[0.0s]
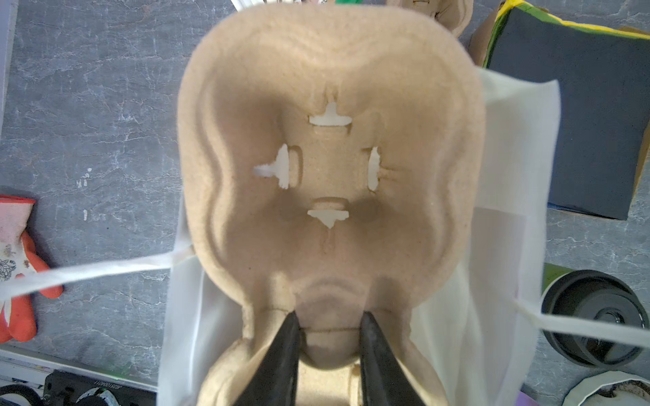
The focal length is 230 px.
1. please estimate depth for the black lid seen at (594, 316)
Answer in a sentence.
The camera is 8.5 in from the black lid seen at (594, 316).
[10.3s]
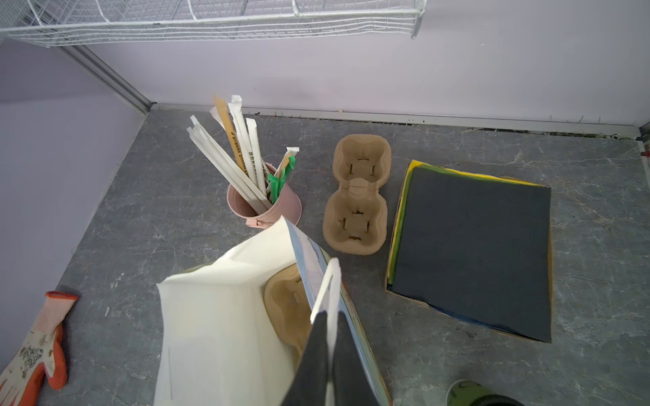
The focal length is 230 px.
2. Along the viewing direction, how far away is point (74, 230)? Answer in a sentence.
The depth is 23.2 in.
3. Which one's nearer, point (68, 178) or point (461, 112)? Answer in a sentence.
Point (461, 112) is the nearer one.
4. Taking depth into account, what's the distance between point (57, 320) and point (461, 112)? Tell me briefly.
Close to 36.5 in.
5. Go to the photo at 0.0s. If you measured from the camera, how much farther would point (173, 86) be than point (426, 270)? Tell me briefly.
About 10.6 in further away.
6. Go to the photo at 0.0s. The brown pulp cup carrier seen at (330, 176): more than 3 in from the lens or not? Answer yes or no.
yes
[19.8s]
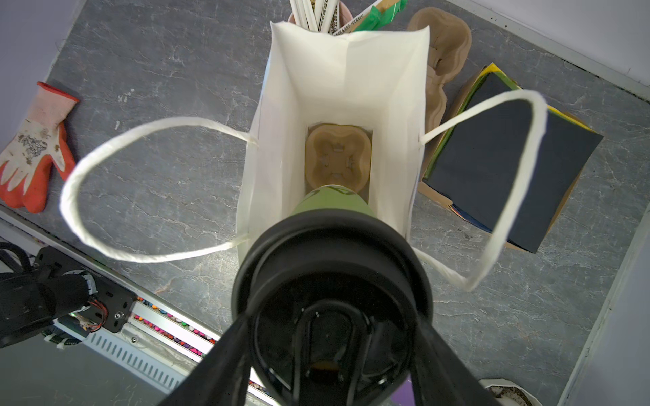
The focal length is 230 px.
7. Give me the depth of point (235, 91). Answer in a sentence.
That's 17.0 in.
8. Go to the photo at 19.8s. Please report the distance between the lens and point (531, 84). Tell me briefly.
Estimated at 16.4 in.
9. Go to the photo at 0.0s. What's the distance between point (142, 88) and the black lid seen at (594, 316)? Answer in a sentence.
That's roughly 24.7 in.
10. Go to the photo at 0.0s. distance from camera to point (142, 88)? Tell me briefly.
14.2 in from the camera.
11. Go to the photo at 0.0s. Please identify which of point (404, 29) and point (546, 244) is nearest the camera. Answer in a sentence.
Point (404, 29) sits closer.
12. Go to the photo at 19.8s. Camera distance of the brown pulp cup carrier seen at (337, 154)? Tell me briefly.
15.5 in, roughly.
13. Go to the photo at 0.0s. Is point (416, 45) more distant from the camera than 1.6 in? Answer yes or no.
yes
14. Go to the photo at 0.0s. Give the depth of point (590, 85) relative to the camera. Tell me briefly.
10.9 in from the camera.
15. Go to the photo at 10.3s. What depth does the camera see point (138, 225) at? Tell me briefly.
About 20.9 in from the camera.
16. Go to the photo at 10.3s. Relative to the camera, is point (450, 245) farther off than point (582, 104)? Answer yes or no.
no
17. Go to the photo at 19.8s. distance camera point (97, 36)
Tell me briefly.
Close to 17.5 in.
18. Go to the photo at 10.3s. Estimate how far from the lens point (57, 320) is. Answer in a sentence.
The depth is 18.3 in.
